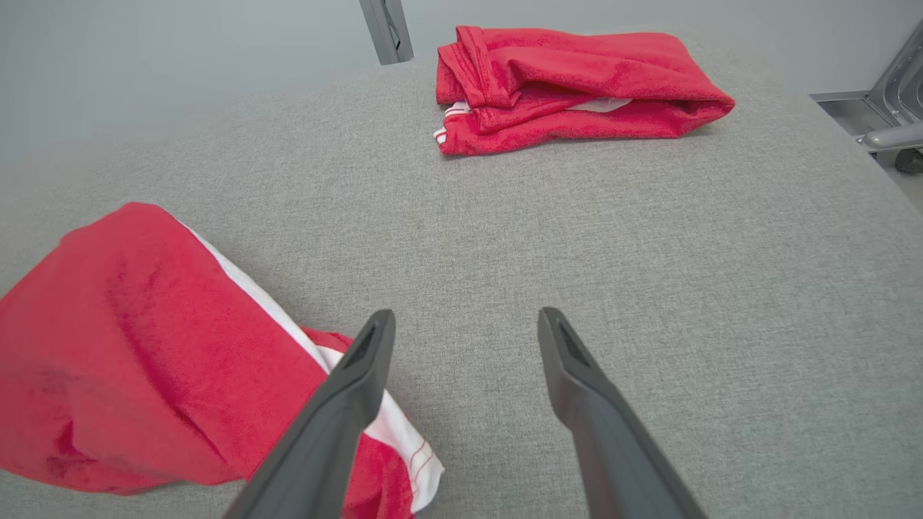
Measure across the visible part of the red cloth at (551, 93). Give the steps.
Real span ≈ 21.6 cm
Edges: (436, 89), (732, 100)
Apparent span = √((732 - 436)² + (100 - 89)²) = 296 px
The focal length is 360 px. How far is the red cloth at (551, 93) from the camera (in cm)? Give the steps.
Depth = focal length × real span / apparent span = 360 × 21.6 / 296 = 26.3 cm
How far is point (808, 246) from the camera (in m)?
0.20
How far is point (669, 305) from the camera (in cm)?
19.5
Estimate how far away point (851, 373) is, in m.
0.17
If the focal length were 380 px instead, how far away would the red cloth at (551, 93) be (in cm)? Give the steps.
Depth = focal length × real span / apparent span = 380 × 21.6 / 296 = 27.7 cm
